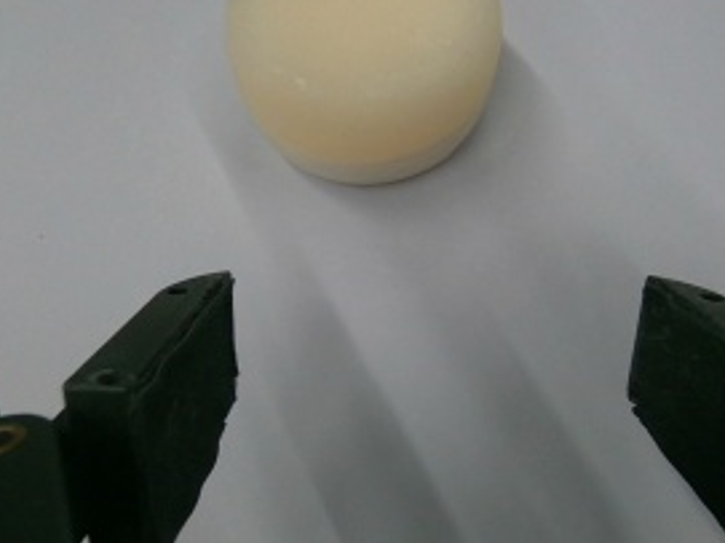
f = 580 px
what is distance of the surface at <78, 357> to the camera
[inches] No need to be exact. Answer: 6 in
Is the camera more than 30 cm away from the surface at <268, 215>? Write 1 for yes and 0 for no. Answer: 0
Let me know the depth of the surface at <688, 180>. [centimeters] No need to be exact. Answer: 14 cm
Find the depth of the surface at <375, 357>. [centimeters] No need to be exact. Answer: 13 cm
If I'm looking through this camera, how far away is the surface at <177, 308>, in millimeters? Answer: 80 mm
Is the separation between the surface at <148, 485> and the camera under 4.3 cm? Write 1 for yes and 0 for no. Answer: 0
